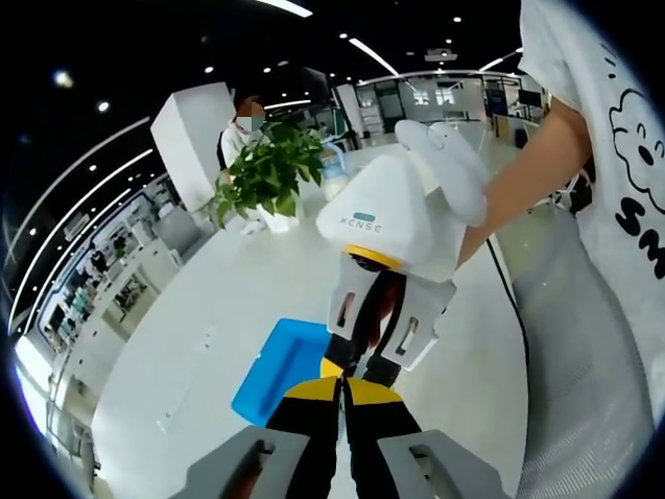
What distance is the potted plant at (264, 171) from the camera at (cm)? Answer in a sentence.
Along the camera's viewing axis, the potted plant at (264, 171) is 55.0 cm out.
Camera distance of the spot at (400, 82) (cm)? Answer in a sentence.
The distance from the camera to the spot at (400, 82) is 379.5 cm.
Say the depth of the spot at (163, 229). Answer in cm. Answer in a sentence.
The depth of the spot at (163, 229) is 163.4 cm.
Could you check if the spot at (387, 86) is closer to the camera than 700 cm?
yep
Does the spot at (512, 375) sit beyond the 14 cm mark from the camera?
yep
